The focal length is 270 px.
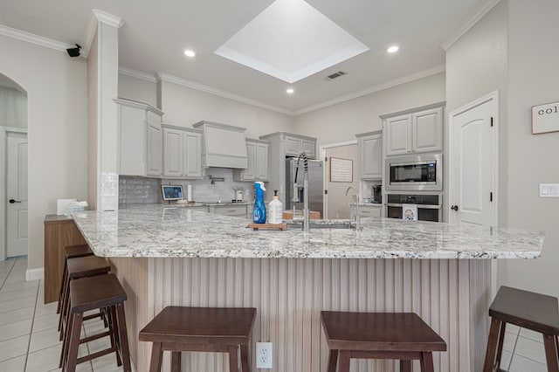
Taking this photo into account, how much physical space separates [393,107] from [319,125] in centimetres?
172

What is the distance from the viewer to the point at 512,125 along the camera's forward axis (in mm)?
2459

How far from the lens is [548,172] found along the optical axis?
229 cm

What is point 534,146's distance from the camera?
7.72 feet

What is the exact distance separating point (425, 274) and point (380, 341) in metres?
0.46

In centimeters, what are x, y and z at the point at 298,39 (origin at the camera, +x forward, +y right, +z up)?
(386, 27, 211)

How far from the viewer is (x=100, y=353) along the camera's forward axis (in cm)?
155

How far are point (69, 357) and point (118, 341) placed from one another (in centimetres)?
34

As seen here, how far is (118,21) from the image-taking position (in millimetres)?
3002

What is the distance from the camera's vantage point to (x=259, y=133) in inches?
234

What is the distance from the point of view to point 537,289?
2.33 m

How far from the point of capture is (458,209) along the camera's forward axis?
3271mm

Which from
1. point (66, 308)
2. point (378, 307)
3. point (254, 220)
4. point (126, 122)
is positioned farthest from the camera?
point (126, 122)

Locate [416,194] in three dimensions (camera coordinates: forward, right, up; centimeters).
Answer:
(392, 201, -12)

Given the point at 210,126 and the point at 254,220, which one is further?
the point at 210,126

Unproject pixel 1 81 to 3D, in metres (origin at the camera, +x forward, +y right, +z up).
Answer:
(3.95, -4.11, 1.54)

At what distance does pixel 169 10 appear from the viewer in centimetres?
288

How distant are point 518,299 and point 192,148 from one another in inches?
172

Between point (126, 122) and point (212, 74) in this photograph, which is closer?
point (126, 122)

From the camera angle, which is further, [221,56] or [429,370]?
[221,56]

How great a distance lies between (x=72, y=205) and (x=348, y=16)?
3813 millimetres

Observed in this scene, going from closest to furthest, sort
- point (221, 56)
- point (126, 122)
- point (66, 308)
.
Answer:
point (66, 308)
point (126, 122)
point (221, 56)

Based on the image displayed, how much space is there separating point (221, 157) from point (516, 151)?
401cm
